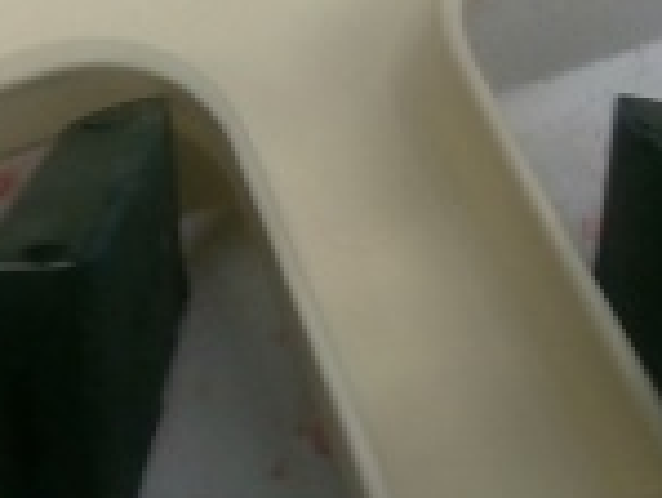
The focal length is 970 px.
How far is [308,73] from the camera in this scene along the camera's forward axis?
0.378 ft

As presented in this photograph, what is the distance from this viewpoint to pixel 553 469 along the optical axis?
94 mm

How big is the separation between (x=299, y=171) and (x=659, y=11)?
0.049 m

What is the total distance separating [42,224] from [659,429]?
0.179ft

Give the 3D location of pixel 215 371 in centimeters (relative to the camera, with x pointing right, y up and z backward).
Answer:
(-1.2, -1.3, -10.4)

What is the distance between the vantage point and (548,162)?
0.111m

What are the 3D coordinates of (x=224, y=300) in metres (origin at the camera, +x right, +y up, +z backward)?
(-0.012, -0.006, -0.106)

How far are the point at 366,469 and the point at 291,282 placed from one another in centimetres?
2.1

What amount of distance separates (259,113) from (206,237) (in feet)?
0.056

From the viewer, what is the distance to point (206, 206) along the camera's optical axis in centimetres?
10.7

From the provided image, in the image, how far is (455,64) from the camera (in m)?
0.103

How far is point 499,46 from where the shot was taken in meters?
0.116

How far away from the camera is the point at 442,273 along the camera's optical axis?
10.7cm

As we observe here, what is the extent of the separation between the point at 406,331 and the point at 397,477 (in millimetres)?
16

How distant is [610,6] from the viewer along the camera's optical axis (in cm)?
11.8

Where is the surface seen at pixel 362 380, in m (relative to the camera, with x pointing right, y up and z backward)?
(0.003, -0.014, -0.104)

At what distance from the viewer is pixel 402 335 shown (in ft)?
0.344
